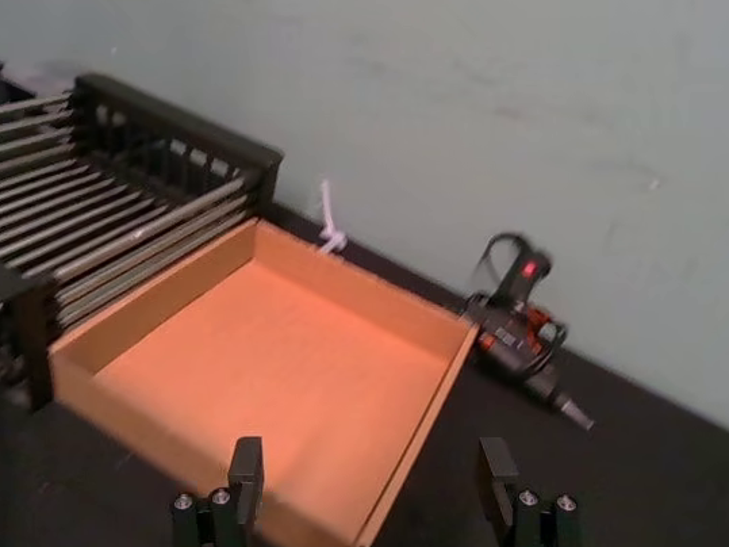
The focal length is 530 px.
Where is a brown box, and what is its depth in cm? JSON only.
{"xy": [269, 339], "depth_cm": 38.7}
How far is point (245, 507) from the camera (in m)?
0.153
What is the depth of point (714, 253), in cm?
39.3
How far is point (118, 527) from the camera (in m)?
0.259
